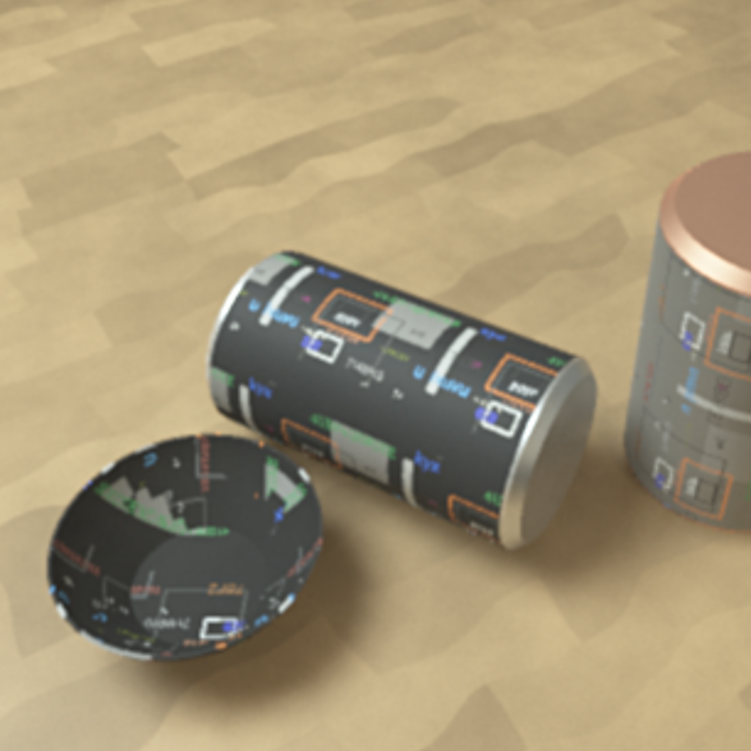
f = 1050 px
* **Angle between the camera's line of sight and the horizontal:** 45°
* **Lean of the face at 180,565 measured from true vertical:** 90°
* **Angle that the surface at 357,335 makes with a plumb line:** 72°
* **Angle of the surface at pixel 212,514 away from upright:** 43°
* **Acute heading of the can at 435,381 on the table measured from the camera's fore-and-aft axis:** 55°
